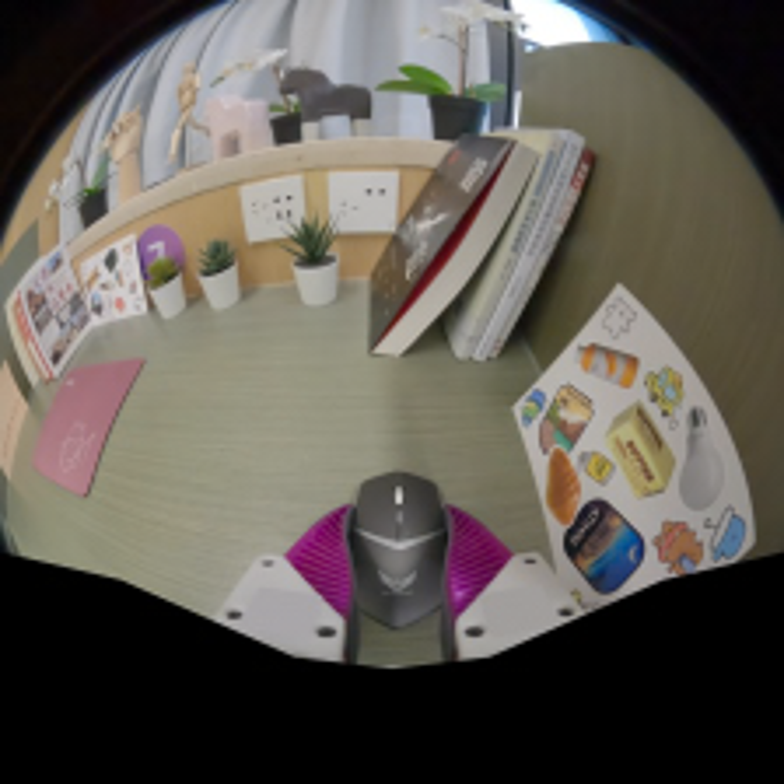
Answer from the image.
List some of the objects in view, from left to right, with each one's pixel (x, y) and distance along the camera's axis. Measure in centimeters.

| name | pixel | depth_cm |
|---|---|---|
| purple round sticker | [155, 243] | 33.0 |
| small potted succulent | [166, 285] | 33.6 |
| small potted succulent | [218, 278] | 34.2 |
| white power outlet | [267, 208] | 32.7 |
| small potted succulent | [316, 271] | 33.6 |
| white power outlet | [358, 201] | 33.5 |
| book | [442, 239] | 22.6 |
| book | [470, 316] | 27.9 |
| book | [509, 302] | 25.9 |
| book | [586, 166] | 15.3 |

